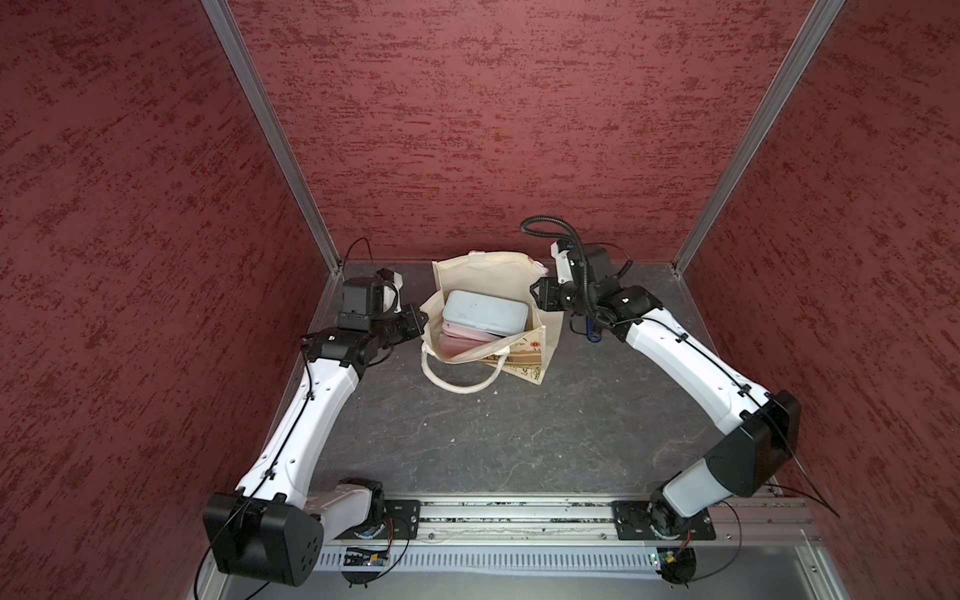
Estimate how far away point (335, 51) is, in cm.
77.7
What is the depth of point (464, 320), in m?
0.882
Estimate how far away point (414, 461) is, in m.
0.831
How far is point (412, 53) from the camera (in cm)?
77.5
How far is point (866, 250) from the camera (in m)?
0.648
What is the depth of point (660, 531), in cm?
72.0
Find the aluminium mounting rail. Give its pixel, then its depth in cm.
(444, 520), 76.4 cm
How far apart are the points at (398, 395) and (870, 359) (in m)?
0.973
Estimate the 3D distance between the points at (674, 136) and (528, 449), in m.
0.860
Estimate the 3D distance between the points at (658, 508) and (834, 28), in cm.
99.4
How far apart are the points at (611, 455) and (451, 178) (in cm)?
81.8
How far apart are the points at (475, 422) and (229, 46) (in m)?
0.981
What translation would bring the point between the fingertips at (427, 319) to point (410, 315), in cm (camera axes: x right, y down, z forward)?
-1.3, -1.4, -10.5
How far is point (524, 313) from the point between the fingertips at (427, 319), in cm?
24.0
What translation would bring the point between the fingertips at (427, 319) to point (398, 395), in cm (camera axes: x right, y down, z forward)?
-10.1, 20.5, 15.4
